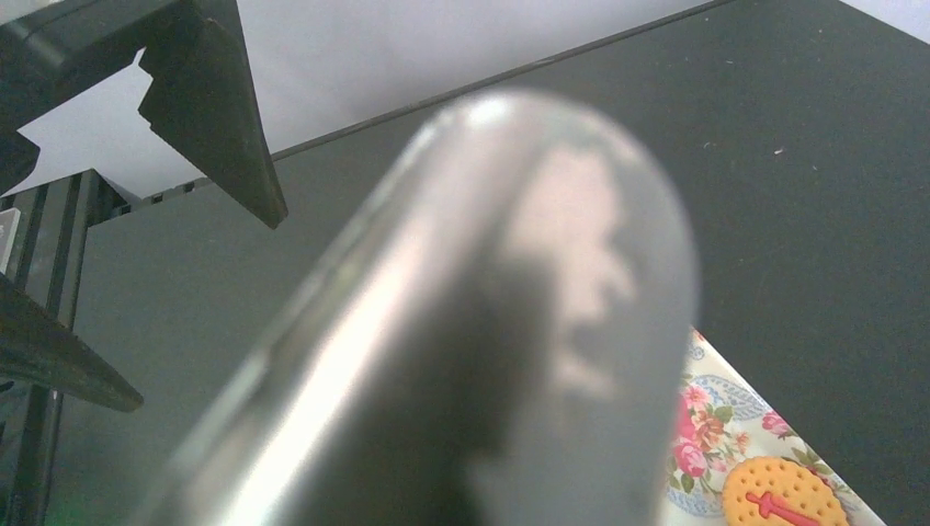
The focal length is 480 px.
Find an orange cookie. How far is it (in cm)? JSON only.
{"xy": [777, 495], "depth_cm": 20.6}
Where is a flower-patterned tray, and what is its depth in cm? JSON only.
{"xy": [730, 430], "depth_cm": 23.7}
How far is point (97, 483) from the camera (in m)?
0.266
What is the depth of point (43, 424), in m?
0.289
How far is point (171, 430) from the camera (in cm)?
27.9
